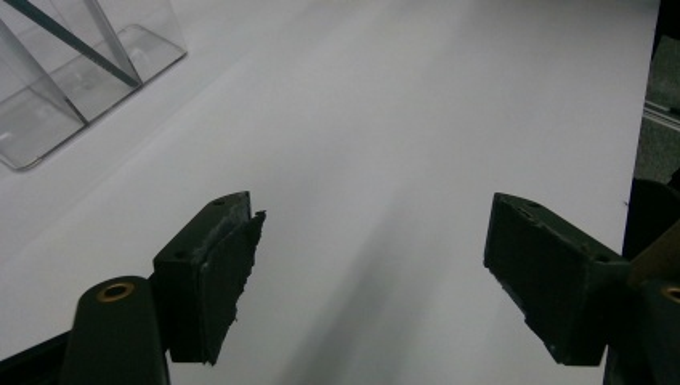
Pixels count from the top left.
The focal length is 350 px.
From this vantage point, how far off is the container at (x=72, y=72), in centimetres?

18.7

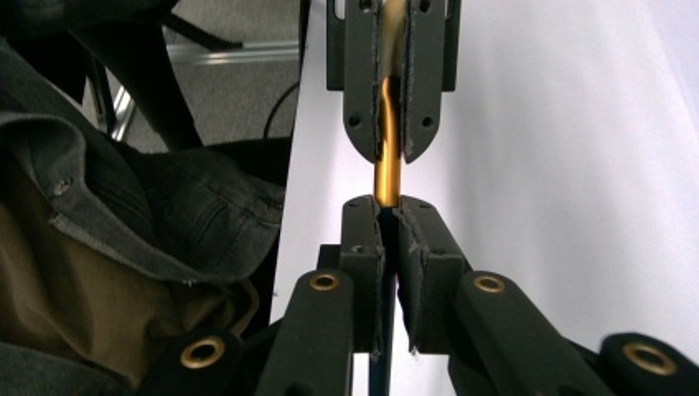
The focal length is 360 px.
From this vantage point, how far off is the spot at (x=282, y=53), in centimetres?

107.8

